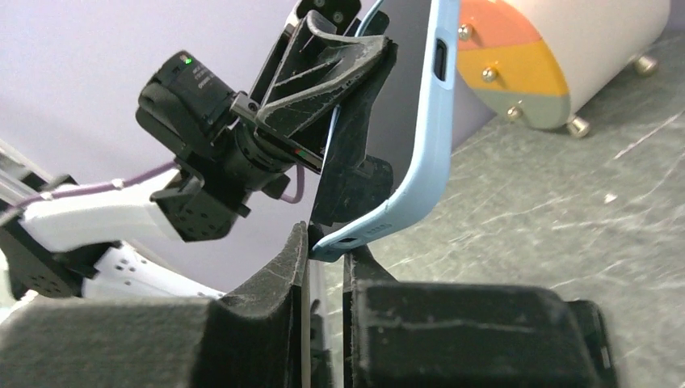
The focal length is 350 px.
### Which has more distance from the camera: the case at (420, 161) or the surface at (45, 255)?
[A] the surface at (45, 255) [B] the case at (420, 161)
[A] the surface at (45, 255)

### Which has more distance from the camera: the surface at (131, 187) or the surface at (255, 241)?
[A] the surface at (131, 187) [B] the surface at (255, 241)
[B] the surface at (255, 241)

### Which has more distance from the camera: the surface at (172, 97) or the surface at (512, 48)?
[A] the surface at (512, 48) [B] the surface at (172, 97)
[A] the surface at (512, 48)

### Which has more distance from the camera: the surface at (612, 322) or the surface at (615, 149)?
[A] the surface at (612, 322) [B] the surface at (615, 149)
[B] the surface at (615, 149)

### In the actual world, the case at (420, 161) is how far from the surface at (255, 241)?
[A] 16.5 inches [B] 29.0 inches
[B] 29.0 inches

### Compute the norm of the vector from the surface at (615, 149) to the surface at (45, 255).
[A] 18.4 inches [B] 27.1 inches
[B] 27.1 inches

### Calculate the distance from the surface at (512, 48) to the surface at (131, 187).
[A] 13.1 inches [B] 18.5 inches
[B] 18.5 inches

